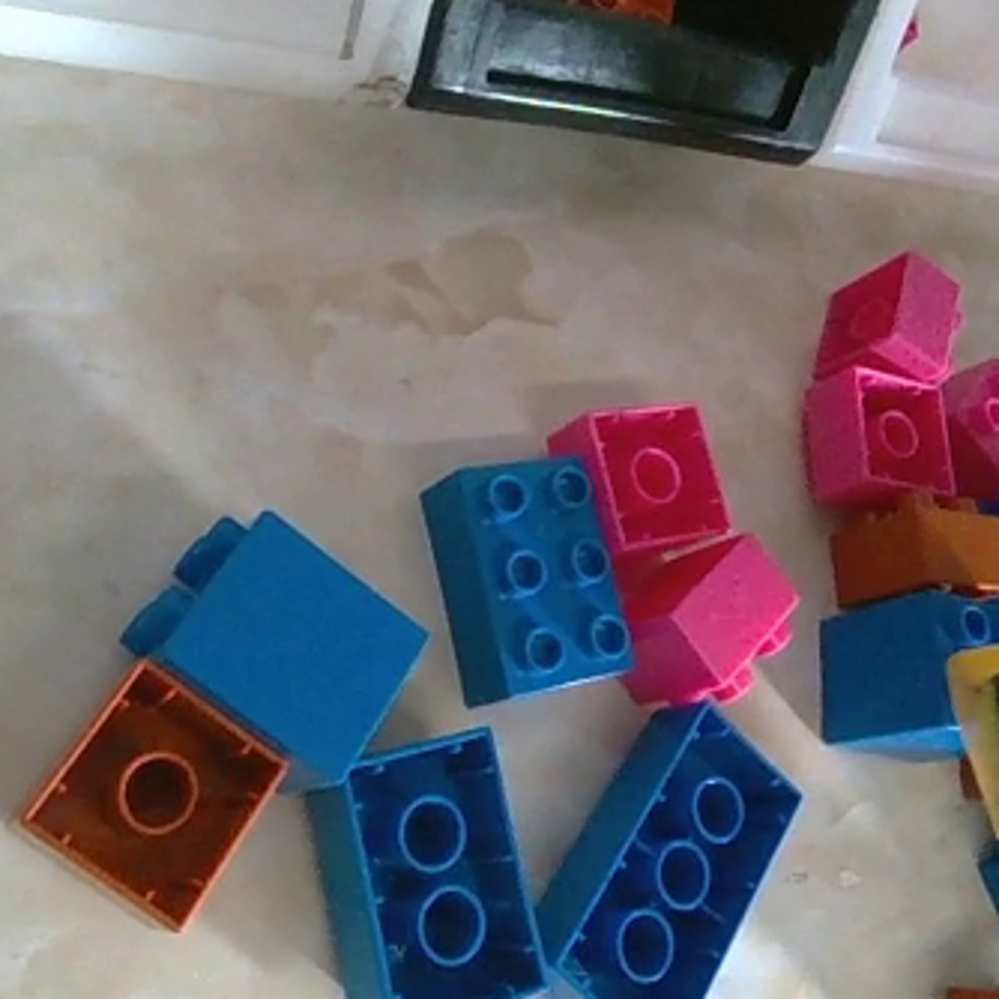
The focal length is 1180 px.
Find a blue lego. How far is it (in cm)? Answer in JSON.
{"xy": [267, 629], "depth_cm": 20.1}
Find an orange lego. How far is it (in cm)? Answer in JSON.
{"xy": [154, 800], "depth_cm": 19.7}
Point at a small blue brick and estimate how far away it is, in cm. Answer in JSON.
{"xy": [521, 554], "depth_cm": 23.9}
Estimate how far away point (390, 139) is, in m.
0.29
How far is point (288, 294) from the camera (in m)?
0.26
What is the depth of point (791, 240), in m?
0.35
